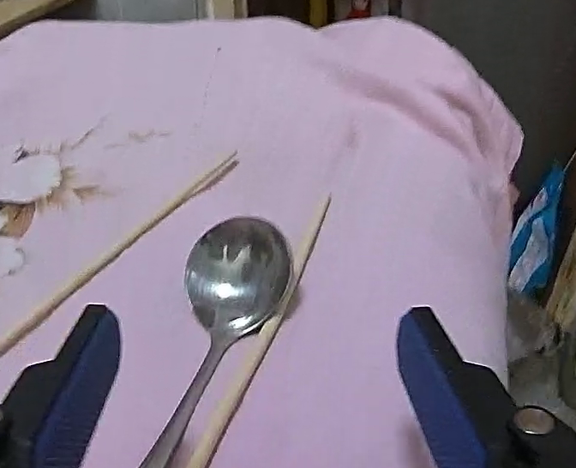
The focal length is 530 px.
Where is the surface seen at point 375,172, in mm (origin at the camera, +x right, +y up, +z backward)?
(46, 32, -274)

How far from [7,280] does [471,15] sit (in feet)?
3.667

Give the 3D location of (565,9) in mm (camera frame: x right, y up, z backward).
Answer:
(645, 489, -1004)

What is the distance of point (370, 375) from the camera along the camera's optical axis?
0.585 feet

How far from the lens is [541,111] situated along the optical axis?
115.9 centimetres

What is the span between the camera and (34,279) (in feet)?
0.736

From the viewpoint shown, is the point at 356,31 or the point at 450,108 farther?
the point at 356,31

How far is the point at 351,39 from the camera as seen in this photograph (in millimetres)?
413

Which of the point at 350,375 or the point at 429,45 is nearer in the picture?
the point at 350,375

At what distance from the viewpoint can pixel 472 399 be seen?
0.277 ft

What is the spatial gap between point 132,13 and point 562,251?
3.308 feet

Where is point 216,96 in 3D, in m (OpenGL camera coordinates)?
(-0.050, 0.097, -0.362)

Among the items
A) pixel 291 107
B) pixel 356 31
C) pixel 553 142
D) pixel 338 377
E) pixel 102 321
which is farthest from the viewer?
pixel 553 142

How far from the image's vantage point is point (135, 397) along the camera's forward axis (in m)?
0.174

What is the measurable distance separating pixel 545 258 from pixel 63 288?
1111mm

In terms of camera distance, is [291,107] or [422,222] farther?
[291,107]

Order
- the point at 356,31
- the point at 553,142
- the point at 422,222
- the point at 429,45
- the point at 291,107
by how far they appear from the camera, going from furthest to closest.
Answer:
1. the point at 553,142
2. the point at 356,31
3. the point at 429,45
4. the point at 291,107
5. the point at 422,222

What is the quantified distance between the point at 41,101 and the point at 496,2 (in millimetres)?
1016

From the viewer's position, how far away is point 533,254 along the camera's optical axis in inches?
44.57

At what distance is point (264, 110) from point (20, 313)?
20.5 cm

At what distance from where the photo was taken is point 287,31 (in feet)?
1.446

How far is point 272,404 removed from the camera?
0.559ft

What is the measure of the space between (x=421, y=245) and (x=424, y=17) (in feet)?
3.451
